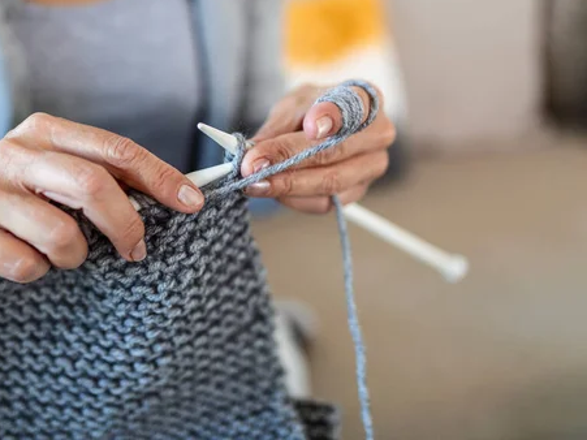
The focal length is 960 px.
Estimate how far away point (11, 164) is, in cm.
43.0
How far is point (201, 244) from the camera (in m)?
0.478
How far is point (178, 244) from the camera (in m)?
0.472
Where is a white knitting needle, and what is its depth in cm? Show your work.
Pixel: (376, 225)
Edge pixels: (197, 126), (465, 272)
Span in the image = √((465 − 197)² + (272 − 126)²) = 305 px
True span ≈ 18.0 cm
Depth = focal length × true span ÷ span in the image = 960 × 18.0 ÷ 305 = 56.7 cm
